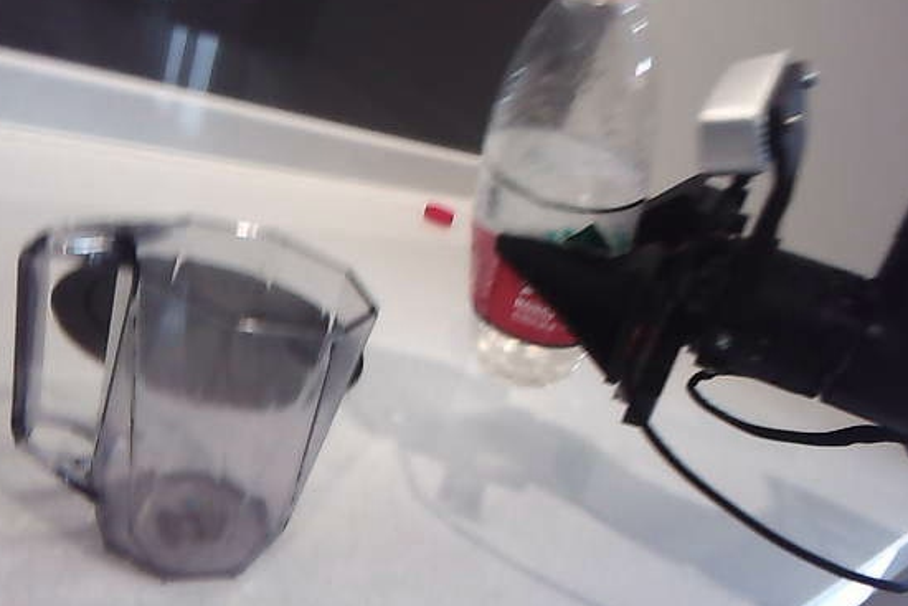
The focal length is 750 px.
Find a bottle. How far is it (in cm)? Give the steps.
Pixel: (568, 132)
Edge pixels: (484, 151), (646, 177)
Size in pixels = √((646 - 484)² + (177 - 151)²) = 164 px
True size ≈ 7.1 cm
Depth = focal length × true size / size in pixels = 750 × 7.1 / 164 = 32.5 cm
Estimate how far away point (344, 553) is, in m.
0.295
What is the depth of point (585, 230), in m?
0.331
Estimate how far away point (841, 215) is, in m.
0.907
